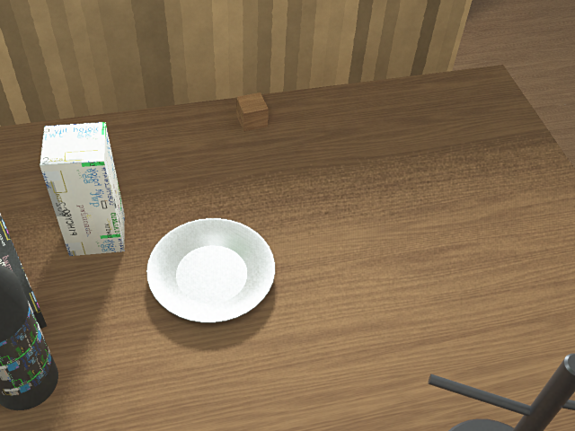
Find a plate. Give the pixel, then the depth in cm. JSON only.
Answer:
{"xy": [210, 269], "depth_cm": 94.4}

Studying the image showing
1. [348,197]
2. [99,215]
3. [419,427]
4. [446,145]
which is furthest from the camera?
[446,145]

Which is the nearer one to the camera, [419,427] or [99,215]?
[419,427]

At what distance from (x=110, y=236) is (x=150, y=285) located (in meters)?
0.091

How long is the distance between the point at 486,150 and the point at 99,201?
24.28 inches

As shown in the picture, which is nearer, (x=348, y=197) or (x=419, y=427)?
(x=419, y=427)

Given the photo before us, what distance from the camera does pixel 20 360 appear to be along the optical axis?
736 mm

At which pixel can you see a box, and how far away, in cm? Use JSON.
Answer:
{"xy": [84, 188], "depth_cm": 85.5}

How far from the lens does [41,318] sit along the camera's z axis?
0.864 metres

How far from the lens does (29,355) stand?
74.4cm

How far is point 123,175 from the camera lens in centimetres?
105.4

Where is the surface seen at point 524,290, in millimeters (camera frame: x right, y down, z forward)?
(322, 102, 951)

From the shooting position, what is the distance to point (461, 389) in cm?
65.2

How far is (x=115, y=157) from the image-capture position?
107.7 cm

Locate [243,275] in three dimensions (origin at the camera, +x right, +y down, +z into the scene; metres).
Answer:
(-0.060, 0.081, 0.941)

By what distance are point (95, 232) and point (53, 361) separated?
7.19 inches

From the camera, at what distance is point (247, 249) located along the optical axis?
0.962 m

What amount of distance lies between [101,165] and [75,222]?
4.39 inches

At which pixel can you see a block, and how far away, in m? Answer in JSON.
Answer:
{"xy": [252, 111], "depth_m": 1.100}

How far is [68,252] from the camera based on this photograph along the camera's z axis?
37.26 inches
